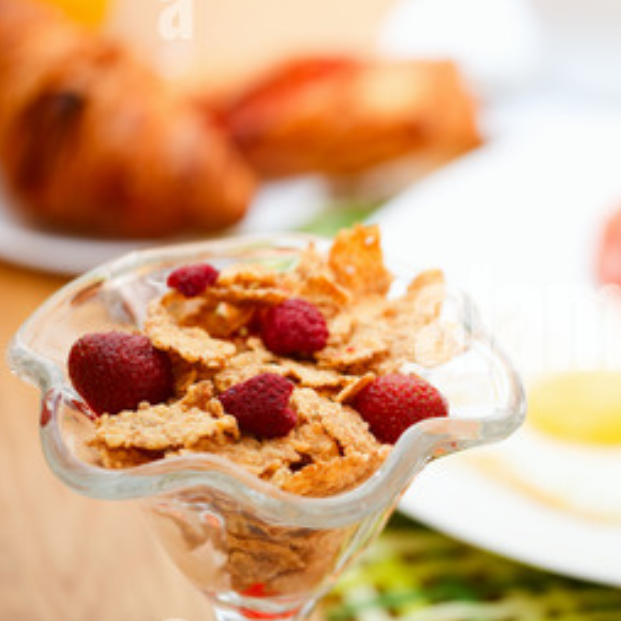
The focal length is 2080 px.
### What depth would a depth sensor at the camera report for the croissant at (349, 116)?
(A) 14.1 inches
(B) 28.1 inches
B

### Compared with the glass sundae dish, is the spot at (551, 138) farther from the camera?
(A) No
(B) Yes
B

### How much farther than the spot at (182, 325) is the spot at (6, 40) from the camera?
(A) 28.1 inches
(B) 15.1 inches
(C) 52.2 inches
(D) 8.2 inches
D

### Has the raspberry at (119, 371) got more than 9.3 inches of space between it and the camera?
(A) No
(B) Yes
B

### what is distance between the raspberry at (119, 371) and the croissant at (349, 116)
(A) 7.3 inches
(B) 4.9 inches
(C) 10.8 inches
C

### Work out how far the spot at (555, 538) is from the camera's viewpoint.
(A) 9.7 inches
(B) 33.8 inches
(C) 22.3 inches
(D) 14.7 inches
C

